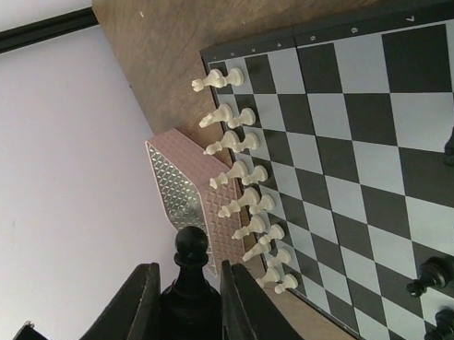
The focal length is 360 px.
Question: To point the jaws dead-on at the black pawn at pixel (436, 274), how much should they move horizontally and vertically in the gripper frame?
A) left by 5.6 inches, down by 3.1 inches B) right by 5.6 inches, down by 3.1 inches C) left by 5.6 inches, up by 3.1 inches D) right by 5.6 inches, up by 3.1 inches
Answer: B)

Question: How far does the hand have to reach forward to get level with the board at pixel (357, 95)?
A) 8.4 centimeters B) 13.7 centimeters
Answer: B)

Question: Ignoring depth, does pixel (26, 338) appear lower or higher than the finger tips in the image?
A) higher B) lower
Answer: B)

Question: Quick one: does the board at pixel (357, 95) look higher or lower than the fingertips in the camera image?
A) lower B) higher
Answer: B)

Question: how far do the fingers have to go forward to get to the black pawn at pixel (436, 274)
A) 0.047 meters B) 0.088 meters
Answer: B)

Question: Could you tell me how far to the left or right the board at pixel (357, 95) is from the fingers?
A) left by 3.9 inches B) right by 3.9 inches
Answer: B)

